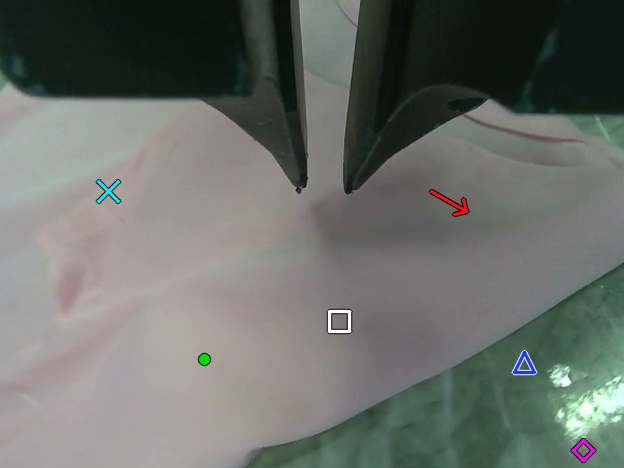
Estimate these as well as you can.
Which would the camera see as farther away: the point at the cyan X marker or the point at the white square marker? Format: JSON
{"value": "point at the cyan X marker"}
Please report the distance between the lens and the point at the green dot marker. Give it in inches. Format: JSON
{"value_in": 6.4}
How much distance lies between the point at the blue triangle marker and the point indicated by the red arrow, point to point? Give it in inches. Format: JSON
{"value_in": 1.9}
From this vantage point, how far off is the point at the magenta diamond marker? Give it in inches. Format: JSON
{"value_in": 4.3}
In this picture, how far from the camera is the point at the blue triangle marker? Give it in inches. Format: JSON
{"value_in": 4.8}
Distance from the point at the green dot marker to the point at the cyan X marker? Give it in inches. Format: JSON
{"value_in": 4.9}
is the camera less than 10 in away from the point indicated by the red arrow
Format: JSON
{"value": true}
